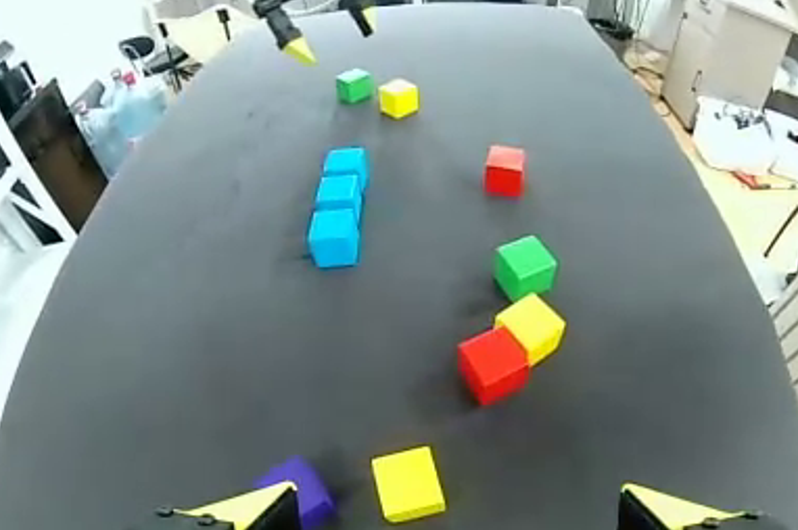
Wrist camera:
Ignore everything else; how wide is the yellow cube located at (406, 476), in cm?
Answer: 2.9 cm.
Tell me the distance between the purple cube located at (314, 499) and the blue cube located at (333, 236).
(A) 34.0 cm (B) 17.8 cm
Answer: (B) 17.8 cm
